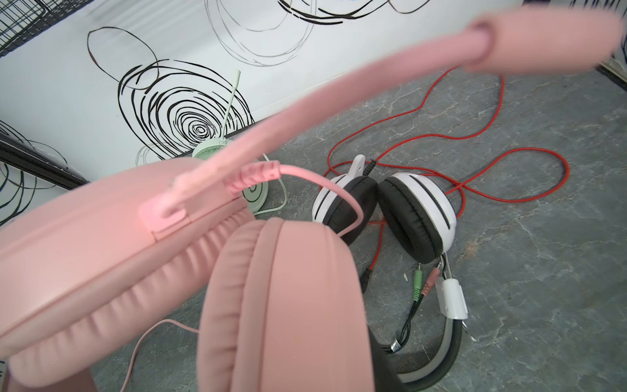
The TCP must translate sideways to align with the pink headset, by 67 millimetres to the left.
